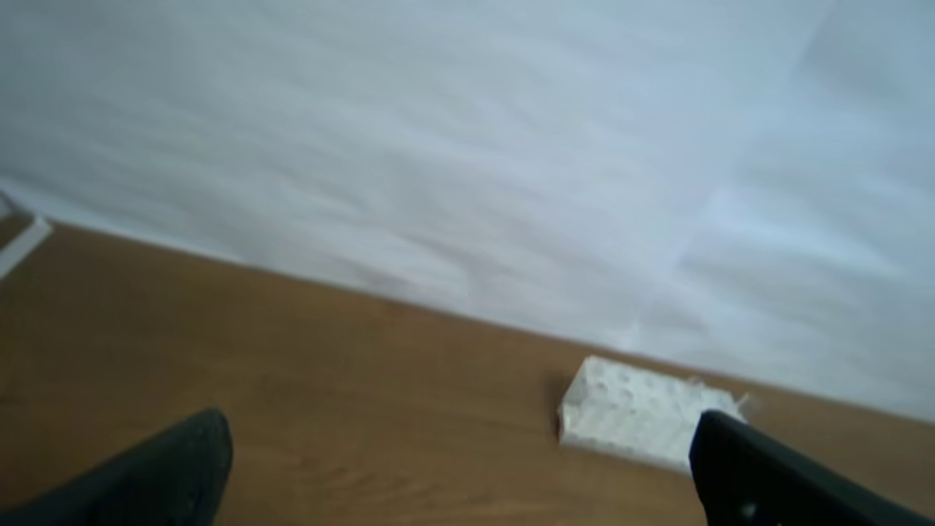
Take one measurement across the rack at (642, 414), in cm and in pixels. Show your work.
Physical span: about 10.4 cm
Edges: (641, 460), (663, 374)
Span in the image = sqrt((663 - 641)^2 + (460 - 374)^2) = 89 px
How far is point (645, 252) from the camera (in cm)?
60.6
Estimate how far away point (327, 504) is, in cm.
42.5
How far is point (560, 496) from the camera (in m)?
0.487
